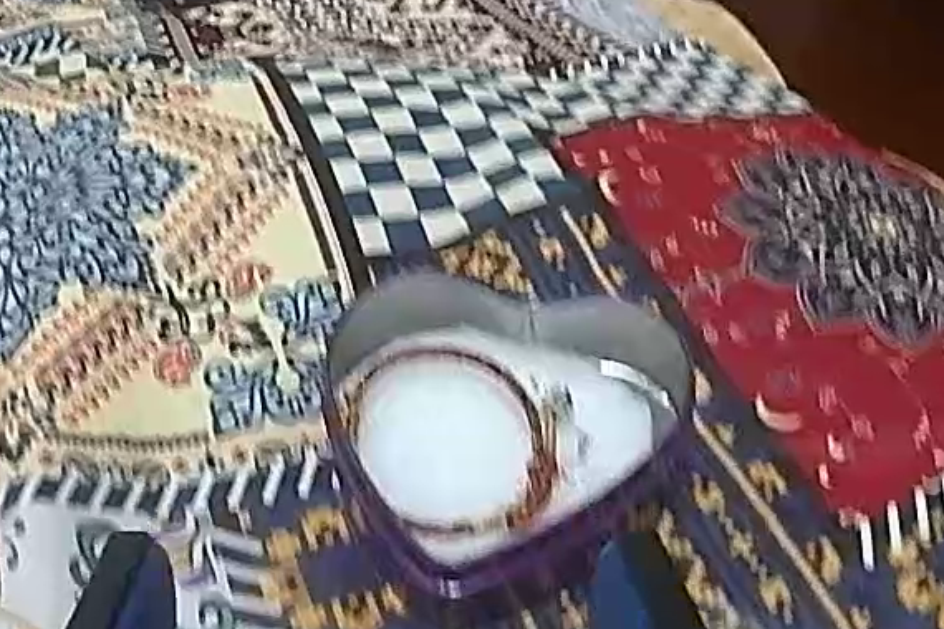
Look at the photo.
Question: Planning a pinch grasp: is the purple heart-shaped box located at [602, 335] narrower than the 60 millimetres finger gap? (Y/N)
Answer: N

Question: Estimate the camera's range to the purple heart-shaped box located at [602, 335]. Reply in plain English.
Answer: Looking through the camera, the purple heart-shaped box located at [602, 335] is about 287 millimetres away.

